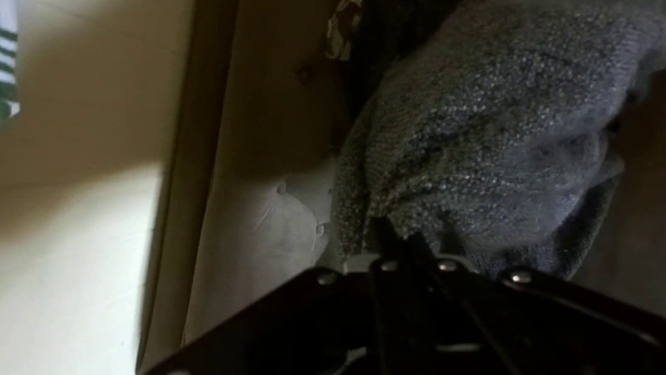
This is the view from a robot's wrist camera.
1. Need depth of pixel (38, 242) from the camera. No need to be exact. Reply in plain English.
About 0.44 m.
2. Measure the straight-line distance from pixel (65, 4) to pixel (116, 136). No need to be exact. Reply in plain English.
Best guess: 0.15 m.
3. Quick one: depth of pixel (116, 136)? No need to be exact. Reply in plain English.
Pixel (116, 136) sits about 0.51 m away.
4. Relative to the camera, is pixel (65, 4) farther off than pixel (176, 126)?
no
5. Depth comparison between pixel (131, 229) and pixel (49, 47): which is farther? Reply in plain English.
Probably pixel (131, 229).
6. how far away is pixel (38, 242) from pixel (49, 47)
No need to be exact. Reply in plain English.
Just about 0.19 m.
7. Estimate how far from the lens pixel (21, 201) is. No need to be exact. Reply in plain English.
0.41 m.
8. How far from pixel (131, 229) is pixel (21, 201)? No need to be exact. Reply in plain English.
It comes to 0.17 m.
